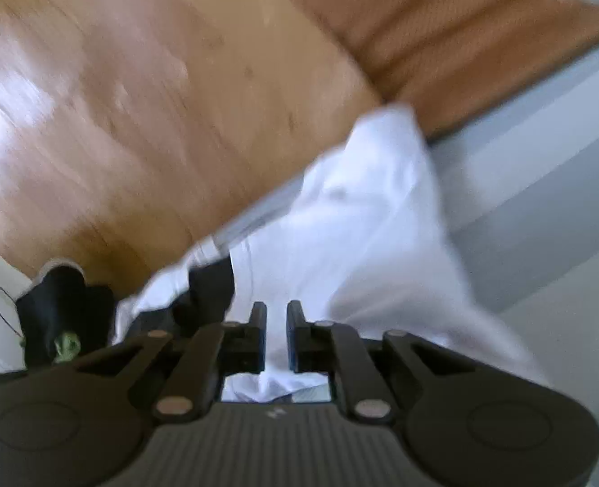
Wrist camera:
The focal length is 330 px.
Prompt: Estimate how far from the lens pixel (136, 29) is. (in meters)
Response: 0.318 meters, roughly.

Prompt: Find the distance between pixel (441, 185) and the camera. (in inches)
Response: That's 8.2 inches.

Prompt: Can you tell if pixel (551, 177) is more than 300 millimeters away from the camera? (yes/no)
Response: No

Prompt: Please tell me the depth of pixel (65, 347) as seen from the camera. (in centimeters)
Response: I'd say 39.4 centimeters.

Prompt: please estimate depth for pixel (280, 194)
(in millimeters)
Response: Its depth is about 411 millimeters.

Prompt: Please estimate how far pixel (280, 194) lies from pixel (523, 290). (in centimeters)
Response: ~32.3 centimeters

